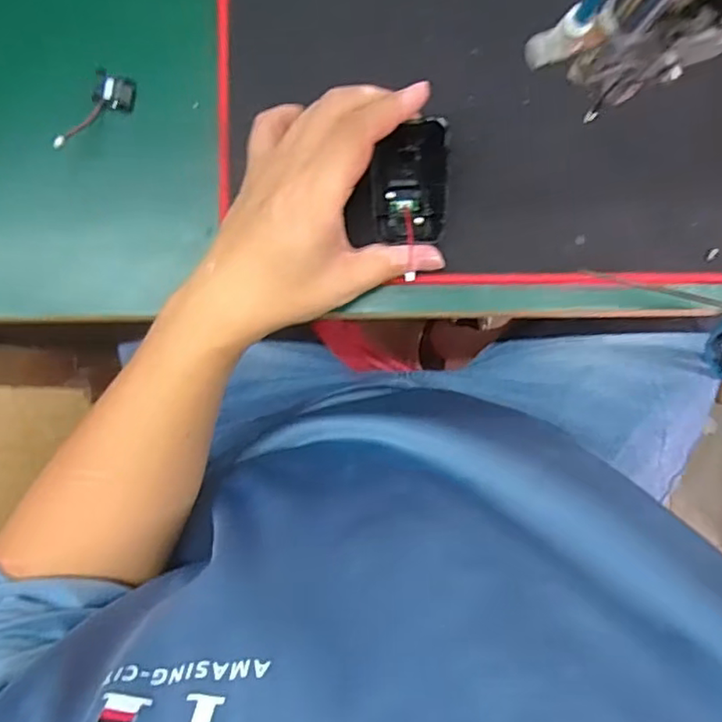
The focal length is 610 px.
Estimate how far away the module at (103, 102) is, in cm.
38.6
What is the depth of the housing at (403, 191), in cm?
36.5
